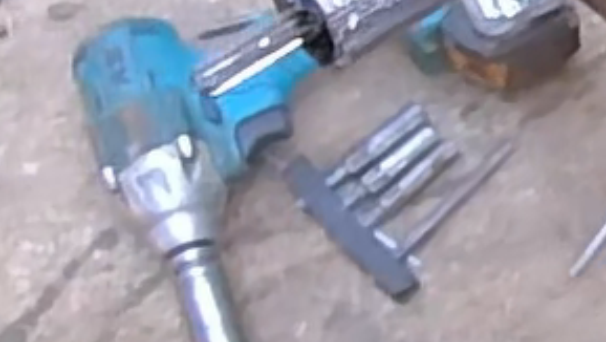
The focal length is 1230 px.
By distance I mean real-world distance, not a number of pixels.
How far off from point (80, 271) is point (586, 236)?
0.259 meters

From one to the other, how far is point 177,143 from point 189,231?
43mm

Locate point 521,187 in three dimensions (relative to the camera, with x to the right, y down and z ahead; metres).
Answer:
(0.110, 0.009, 0.617)

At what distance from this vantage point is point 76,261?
2.151 ft

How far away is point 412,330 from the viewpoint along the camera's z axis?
61.3cm

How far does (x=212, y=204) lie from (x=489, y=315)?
0.146 metres

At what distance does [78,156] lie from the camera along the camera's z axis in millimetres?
674

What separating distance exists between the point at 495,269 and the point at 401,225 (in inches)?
2.08

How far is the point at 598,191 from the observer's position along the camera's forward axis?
0.608m

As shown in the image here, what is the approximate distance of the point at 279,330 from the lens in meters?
0.623

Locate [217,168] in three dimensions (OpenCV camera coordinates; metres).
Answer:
(-0.041, -0.001, 0.611)

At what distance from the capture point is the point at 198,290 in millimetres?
601

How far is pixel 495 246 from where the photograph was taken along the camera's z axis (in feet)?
2.014

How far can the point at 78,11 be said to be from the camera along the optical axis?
709 millimetres

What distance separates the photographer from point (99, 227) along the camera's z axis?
65.8cm

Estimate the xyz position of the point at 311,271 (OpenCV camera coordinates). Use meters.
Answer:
(0.005, 0.051, 0.631)
